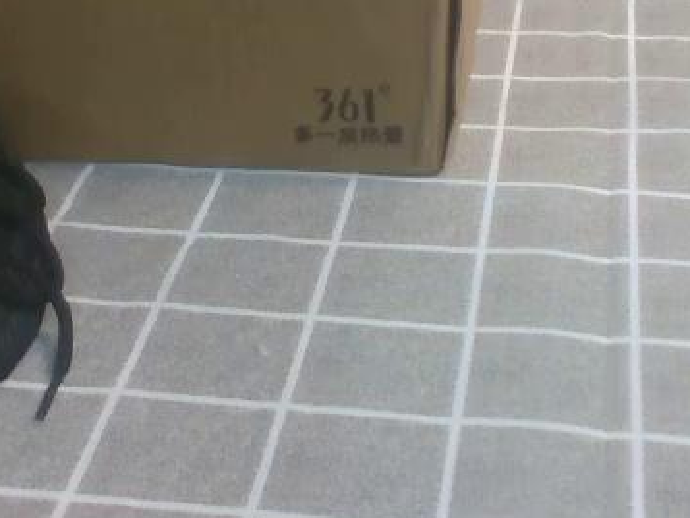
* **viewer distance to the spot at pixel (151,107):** 15.8 in.
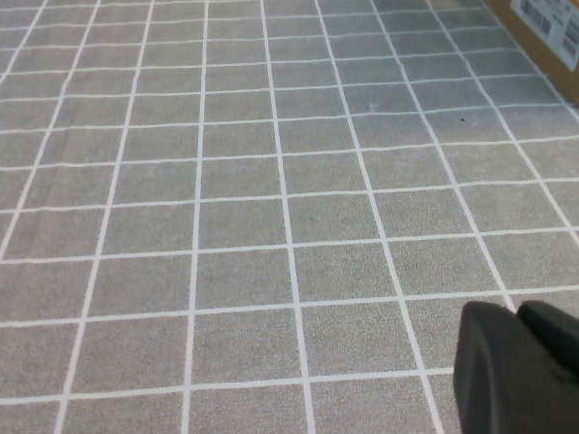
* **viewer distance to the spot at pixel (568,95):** 15.9 in.
